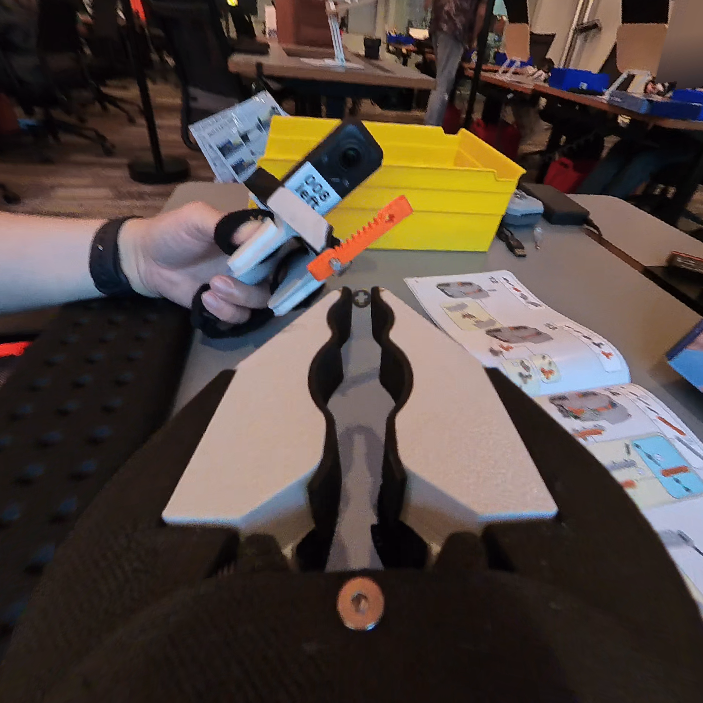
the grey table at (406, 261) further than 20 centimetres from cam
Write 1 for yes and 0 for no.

1

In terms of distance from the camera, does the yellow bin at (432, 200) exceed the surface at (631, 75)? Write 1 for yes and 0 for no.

0

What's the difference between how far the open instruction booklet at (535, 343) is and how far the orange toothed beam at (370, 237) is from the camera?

14.3 centimetres

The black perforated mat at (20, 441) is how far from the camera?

22.0 centimetres

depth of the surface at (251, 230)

23.9 centimetres

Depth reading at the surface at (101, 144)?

293.8 centimetres

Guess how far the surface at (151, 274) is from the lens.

29.9 centimetres

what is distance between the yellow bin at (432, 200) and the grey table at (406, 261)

7.2 centimetres

